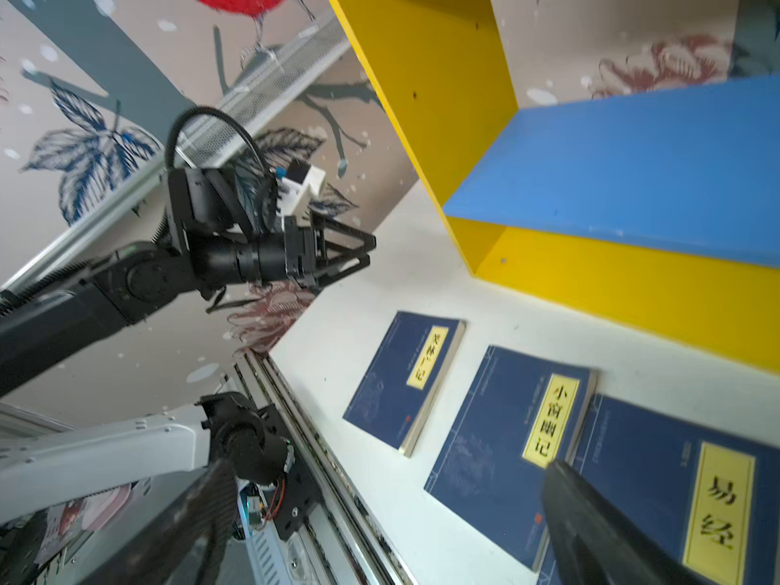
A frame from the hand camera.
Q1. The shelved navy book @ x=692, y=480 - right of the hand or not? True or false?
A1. True

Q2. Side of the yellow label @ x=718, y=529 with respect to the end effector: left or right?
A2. My answer: right.

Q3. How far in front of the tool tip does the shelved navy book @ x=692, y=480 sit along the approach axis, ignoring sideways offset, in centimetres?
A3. Approximately 10.8cm.

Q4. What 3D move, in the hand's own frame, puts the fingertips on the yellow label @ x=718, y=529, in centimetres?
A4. The gripper should go 24.6cm right, 17.3cm down and 7.9cm forward.

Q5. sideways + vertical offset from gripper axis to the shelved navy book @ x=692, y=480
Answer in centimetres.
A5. Move the gripper 24.7cm right and 16.3cm down.

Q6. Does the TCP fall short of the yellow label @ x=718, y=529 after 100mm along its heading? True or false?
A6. False

